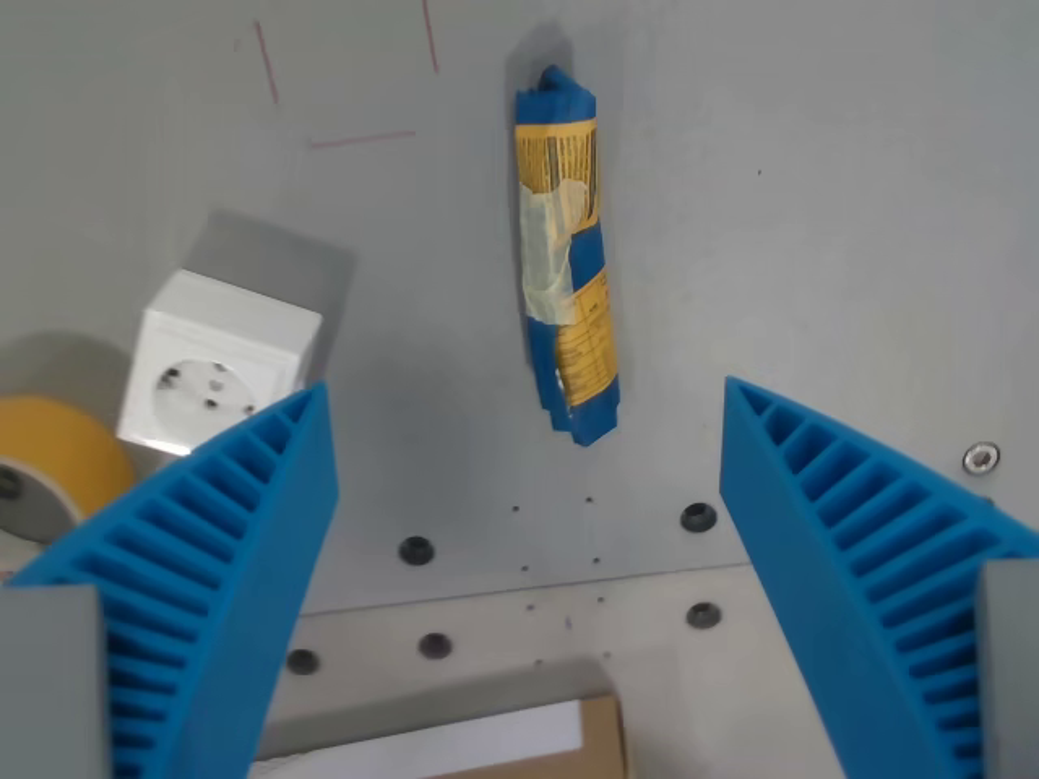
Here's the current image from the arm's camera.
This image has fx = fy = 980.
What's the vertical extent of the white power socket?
50 millimetres.
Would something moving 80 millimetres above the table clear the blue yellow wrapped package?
Yes.
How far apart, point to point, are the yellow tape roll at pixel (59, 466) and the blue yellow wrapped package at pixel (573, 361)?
223 millimetres.
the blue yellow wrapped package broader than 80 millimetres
No.
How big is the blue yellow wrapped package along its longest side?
155 millimetres.
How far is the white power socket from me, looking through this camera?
390 millimetres.
